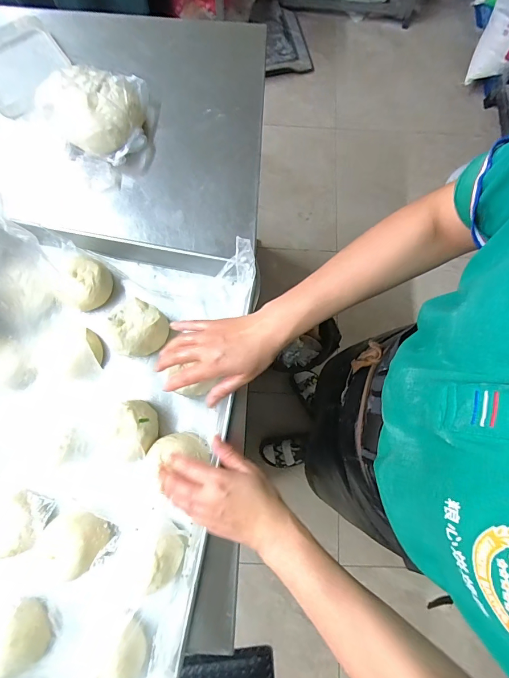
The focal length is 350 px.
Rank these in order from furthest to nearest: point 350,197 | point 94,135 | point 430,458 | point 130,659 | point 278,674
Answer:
point 350,197, point 278,674, point 94,135, point 130,659, point 430,458

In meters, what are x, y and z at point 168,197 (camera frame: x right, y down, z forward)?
(-0.143, -0.235, 0.576)

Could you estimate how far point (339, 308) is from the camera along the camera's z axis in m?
0.39

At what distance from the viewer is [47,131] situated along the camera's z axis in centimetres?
54.5

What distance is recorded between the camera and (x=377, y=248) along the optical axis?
36.7cm

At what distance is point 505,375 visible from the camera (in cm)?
18.7

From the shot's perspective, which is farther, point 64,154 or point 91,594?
point 64,154

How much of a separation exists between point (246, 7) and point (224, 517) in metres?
2.10

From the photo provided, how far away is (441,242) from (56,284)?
480 millimetres

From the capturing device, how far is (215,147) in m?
0.60

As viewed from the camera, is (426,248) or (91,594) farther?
(91,594)

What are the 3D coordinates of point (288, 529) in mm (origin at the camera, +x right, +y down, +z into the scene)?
(35, 198, 361)

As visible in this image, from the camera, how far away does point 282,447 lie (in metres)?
1.28

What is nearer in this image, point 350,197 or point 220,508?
point 220,508

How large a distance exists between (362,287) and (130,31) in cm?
66.8

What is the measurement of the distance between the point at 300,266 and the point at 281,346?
1.11 m

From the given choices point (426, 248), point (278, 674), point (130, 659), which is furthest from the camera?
point (278, 674)

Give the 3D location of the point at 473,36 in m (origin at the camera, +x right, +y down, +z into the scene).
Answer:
(1.131, -1.566, 1.799)

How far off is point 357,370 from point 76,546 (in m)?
0.41

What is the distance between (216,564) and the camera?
0.49 meters

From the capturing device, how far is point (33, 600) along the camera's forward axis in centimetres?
44.2

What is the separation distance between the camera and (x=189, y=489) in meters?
0.38

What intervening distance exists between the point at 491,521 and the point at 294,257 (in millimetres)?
1382
